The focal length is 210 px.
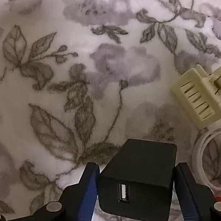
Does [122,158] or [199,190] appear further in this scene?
[122,158]

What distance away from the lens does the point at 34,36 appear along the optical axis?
184 mm

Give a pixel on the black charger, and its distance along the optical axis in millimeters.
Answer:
(138, 184), 100 millimeters

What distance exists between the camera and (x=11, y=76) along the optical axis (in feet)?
0.556

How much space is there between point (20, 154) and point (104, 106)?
0.262 feet

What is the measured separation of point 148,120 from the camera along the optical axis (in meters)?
0.176

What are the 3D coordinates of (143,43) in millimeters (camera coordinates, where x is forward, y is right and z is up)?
(200, 33, 68)

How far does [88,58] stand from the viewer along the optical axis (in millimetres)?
186

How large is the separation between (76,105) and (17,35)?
0.097 meters

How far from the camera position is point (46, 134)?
0.160 meters

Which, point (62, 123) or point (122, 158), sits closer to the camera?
point (122, 158)

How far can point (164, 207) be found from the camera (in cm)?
10.0

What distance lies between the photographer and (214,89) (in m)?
0.148

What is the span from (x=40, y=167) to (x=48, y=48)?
10.7cm

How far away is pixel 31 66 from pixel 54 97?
1.47 inches

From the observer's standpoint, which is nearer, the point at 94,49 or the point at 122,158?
the point at 122,158

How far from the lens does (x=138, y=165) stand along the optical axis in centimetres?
11.5

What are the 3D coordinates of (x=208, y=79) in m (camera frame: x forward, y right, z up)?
(0.150, 0.077, 0.026)
